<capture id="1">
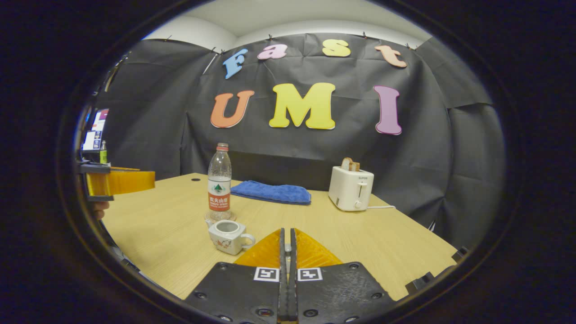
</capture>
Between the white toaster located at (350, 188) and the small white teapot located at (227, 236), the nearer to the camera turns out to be the small white teapot.
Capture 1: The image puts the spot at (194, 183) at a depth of 64cm.
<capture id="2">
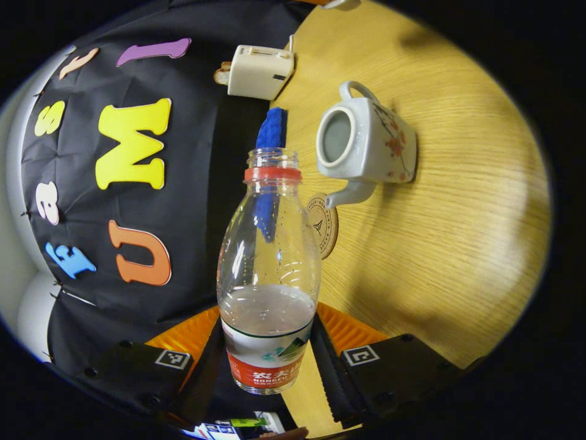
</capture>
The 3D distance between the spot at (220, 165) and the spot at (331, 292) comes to 50cm.
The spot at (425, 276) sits 13cm from the camera.
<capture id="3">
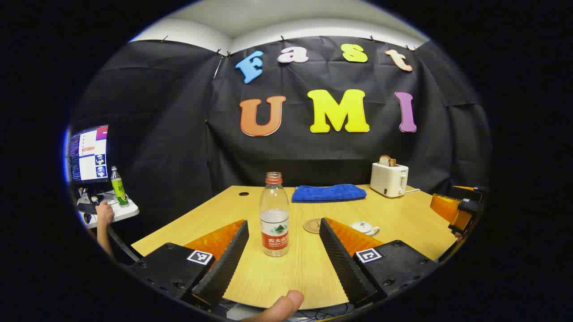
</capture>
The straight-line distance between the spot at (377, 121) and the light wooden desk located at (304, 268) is 85cm.
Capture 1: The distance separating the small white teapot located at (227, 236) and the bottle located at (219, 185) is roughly 16cm.
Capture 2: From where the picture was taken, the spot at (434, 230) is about 13cm away.
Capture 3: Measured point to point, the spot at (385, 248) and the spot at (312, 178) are 70cm apart.
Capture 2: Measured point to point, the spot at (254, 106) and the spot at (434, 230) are 64cm apart.
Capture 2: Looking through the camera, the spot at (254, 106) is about 53cm away.
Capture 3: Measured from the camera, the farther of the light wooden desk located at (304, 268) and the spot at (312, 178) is the spot at (312, 178).
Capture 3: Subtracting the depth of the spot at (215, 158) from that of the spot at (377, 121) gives -18cm.
